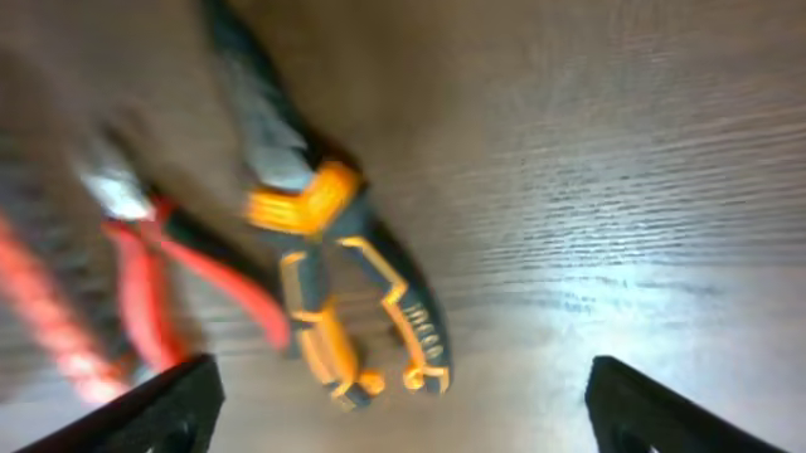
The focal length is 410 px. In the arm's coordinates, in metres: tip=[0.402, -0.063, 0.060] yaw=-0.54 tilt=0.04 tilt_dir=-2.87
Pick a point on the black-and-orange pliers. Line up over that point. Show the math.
Black-and-orange pliers: at (302, 279)
Spot straight below the gripper: (404, 237)
Offset right in the image ≈ -0.036 m
Offset up in the image ≈ -0.009 m
Image right, in the arm's axes = (cos(yaw), sin(yaw)) = (cos(-0.54), sin(-0.54)) = (0.858, -0.514)
Image up, in the arm's axes = (-sin(yaw), cos(yaw)) = (0.514, 0.858)
Move = offset right × image right + offset up × image up = -0.036 × (0.858, -0.514) + (-0.009) × (0.514, 0.858) = (-0.036, 0.011) m
New position = tip + move = (0.402, -0.063) + (-0.036, 0.011) = (0.366, -0.052) m
Distance to move = √((-0.036)² + 0.011²) = 0.038 m
Lined up already (within 0.02 m)? 0.038 ≥ 0.02, so no
